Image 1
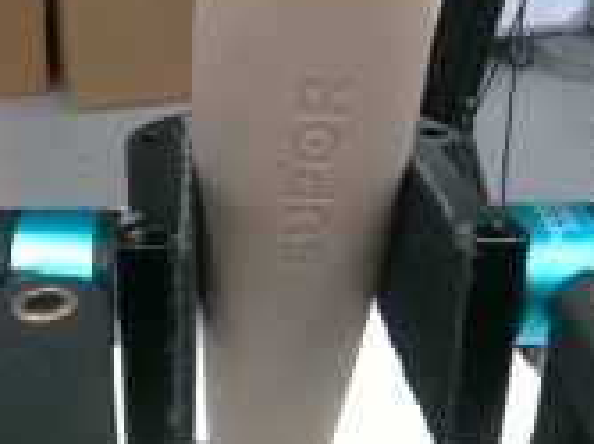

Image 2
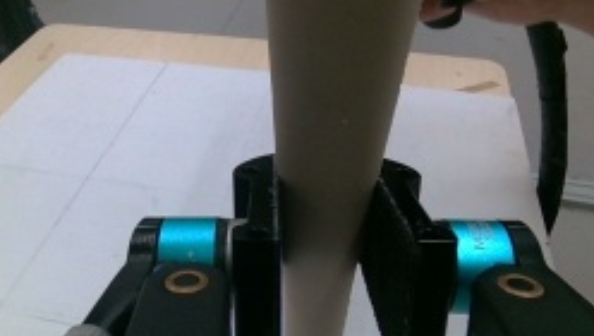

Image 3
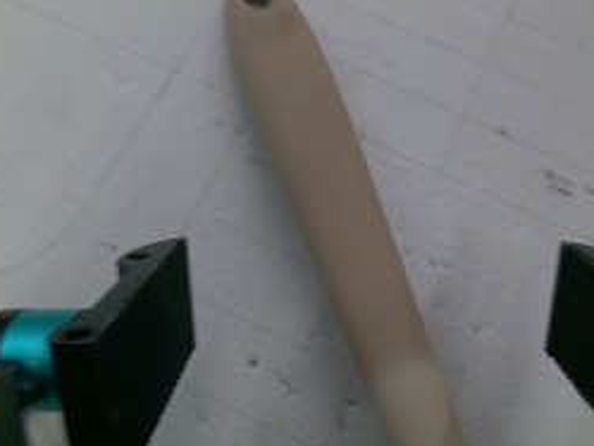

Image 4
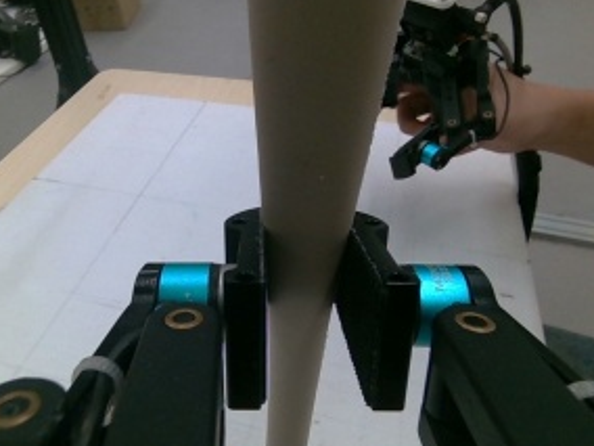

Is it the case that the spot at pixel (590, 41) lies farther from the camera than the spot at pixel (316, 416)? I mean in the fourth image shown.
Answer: yes
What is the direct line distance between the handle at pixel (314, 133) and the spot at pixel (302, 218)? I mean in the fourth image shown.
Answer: about 0.02 m
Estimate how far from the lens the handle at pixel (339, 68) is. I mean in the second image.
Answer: about 0.07 m
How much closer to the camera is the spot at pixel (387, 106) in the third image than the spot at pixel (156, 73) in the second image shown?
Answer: 0.42 m
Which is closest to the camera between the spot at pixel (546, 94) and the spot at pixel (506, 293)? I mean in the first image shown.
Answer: the spot at pixel (506, 293)
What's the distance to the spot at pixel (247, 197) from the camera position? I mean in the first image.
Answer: about 0.09 m
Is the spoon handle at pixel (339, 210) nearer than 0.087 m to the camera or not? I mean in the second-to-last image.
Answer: no
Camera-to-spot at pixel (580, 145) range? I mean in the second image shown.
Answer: about 1.50 m
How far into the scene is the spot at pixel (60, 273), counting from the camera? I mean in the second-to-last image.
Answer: about 0.13 m
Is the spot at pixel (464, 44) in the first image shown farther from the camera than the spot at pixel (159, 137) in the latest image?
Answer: yes
